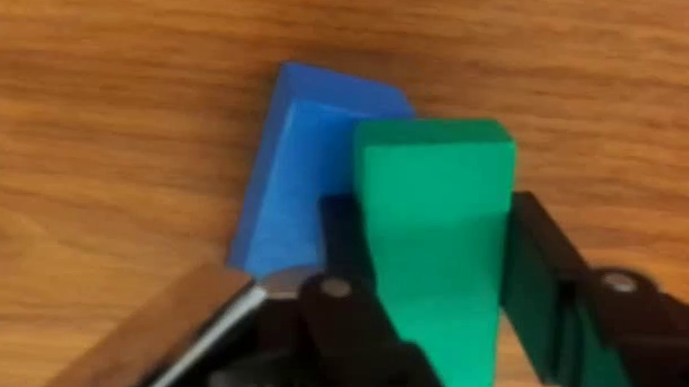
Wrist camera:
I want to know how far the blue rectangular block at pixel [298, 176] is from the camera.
17.9 cm
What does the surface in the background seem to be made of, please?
Wood, or a wood-look material
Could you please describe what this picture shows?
A dark gripper is around a green rectangular block, with a blue block just behind it on a wood-grain surface.
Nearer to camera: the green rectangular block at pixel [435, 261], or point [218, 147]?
the green rectangular block at pixel [435, 261]
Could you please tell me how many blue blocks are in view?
There is one blue block.
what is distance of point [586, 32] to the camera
20.5 cm
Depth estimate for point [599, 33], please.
20.5 cm
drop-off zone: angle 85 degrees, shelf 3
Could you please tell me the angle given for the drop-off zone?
85 degrees
